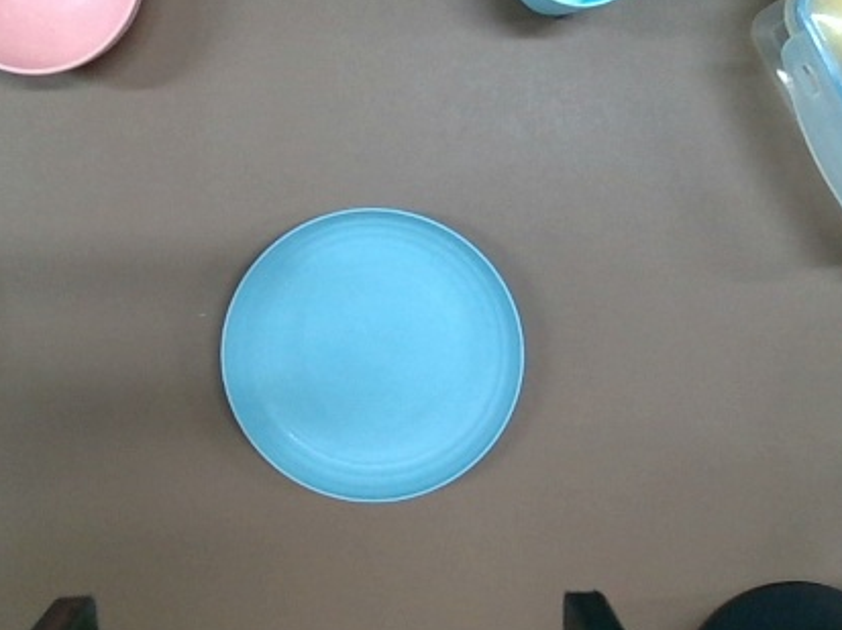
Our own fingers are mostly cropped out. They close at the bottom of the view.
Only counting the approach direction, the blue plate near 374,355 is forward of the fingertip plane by 14.8 inches.
